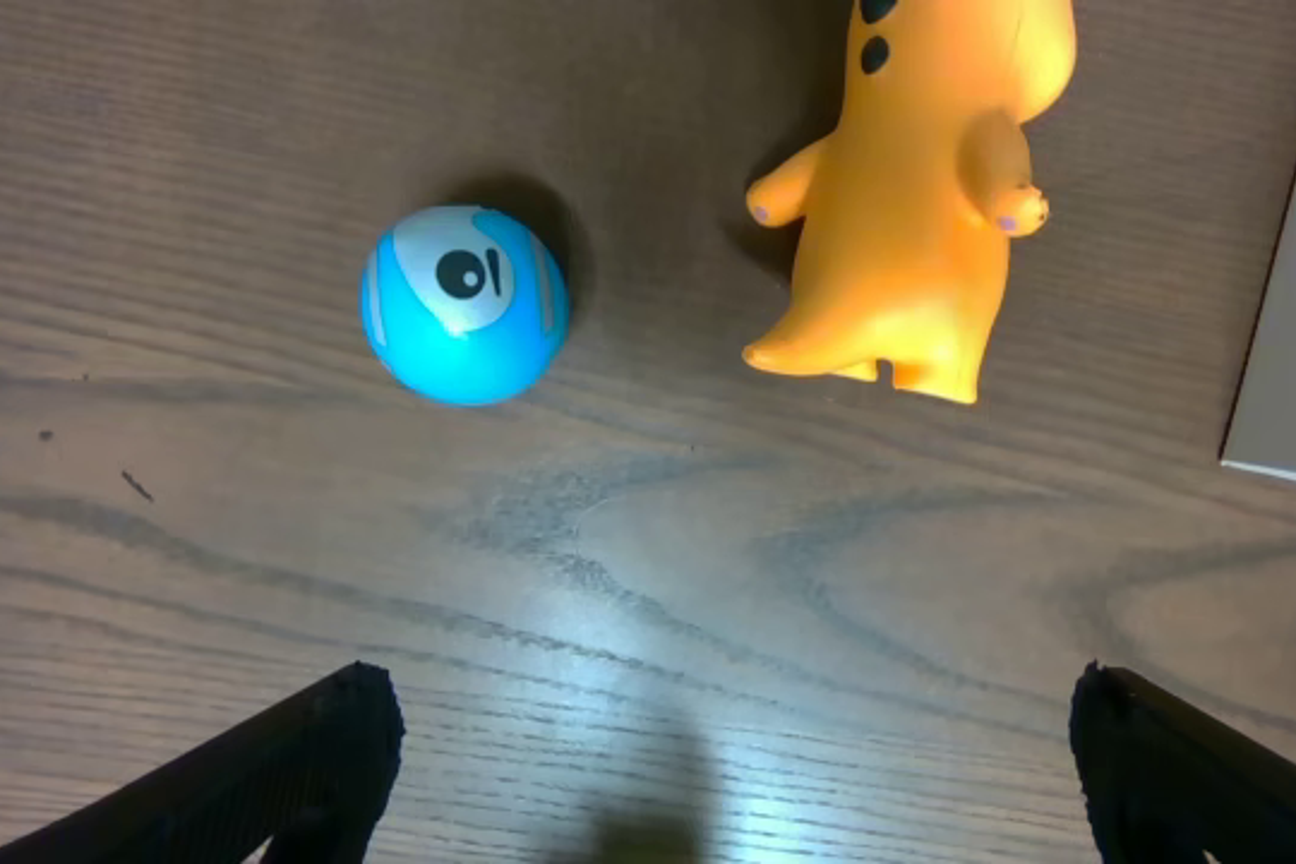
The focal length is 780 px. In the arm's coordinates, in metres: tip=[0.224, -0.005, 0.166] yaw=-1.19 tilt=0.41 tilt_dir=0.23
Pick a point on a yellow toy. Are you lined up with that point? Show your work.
Yellow toy: pixel (910, 190)
Spot straight below the gripper: (691, 502)
Error right in the image ≈ 0.057 m
Error up in the image ≈ 0.094 m
Image right, in the arm's axes = (cos(yaw), sin(yaw)) = (cos(-1.19), sin(-1.19)) = (0.372, -0.928)
Image up, in the arm's axes = (-sin(yaw), cos(yaw)) = (0.928, 0.372)
Move = error right × image right + error up × image up = 0.057 × (0.372, -0.928) + 0.094 × (0.928, 0.372) = (0.108, -0.018) m
Goal = tip + move = (0.224, -0.005) + (0.108, -0.018) = (0.332, -0.023) m
Length of the move = √(0.108² + (-0.018)²) = 0.109 m
Lined up (within 0.02 m)? 0.109 ≥ 0.02, so no
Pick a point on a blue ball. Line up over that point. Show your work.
Blue ball: pixel (464, 291)
Spot straight below the gripper: (691, 502)
Error right in the image ≈ -0.062 m
Error up in the image ≈ 0.065 m
Image right, in the arm's axes = (cos(yaw), sin(yaw)) = (cos(-1.19), sin(-1.19)) = (0.372, -0.928)
Image up, in the arm's axes = (-sin(yaw), cos(yaw)) = (0.928, 0.372)
Move = error right × image right + error up × image up = -0.062 × (0.372, -0.928) + 0.065 × (0.928, 0.372) = (0.037, 0.082) m
Goal = tip + move = (0.224, -0.005) + (0.037, 0.082) = (0.261, 0.077) m
Length of the move = √(0.037² + 0.082²) = 0.090 m
Lined up to begin with (within 0.02 m)? 0.090 ≥ 0.02, so no
